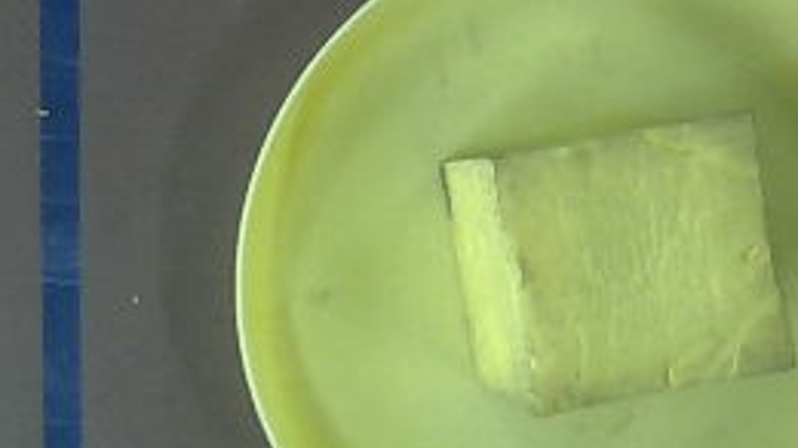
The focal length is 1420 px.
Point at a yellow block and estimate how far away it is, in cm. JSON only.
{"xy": [618, 262], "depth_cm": 32.6}
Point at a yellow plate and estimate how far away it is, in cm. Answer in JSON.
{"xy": [379, 375], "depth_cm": 37.1}
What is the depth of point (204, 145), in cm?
36.5
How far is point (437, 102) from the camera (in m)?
0.36
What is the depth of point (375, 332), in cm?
37.0
